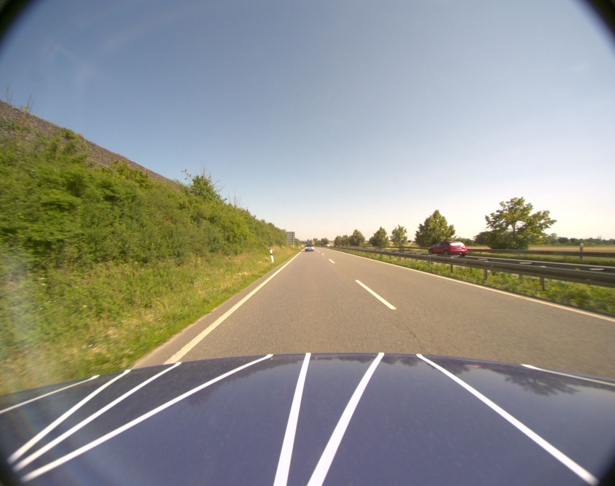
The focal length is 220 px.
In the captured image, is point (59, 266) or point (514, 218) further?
point (514, 218)

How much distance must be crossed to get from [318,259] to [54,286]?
16862 mm

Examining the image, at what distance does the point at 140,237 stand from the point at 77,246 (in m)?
2.82

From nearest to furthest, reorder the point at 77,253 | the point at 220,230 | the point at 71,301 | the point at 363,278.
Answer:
the point at 71,301 < the point at 77,253 < the point at 363,278 < the point at 220,230

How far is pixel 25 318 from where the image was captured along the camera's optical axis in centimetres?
434

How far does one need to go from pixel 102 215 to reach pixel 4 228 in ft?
8.68

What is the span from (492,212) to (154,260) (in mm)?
31903

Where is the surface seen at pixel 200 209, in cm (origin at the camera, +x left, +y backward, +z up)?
(720, -1432, 239)

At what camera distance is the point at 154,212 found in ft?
33.5

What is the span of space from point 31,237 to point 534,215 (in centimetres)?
3343

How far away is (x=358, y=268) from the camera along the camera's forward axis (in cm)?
1321

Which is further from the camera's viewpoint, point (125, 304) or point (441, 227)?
point (441, 227)

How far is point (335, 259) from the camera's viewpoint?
69.6 ft

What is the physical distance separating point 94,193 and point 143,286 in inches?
143

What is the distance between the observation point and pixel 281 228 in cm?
5503

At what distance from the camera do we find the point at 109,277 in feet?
22.5

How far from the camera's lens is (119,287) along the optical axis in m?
6.65

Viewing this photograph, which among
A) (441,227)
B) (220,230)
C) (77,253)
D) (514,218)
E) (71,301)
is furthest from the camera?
(441,227)

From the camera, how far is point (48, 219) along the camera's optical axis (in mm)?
5480

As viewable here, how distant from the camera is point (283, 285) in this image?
28.5 feet

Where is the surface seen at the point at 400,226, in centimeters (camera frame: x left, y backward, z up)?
(-2216, -5228, 452)

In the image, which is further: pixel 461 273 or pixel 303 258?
pixel 303 258

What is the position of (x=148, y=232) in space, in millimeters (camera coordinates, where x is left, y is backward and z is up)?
(6709, -9049, 533)
